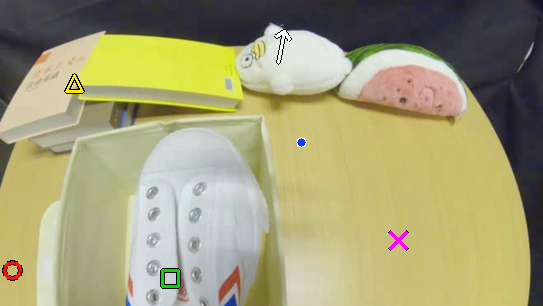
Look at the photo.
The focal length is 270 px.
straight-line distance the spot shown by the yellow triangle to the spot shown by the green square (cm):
38.2
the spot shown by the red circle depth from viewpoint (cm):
25.2
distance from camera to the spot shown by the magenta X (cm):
34.3
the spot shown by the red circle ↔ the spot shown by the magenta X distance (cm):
65.8
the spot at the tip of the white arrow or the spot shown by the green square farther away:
spot at the tip of the white arrow
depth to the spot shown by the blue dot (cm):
43.5
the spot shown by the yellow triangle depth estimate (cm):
31.7
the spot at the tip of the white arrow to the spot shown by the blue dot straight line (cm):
23.0
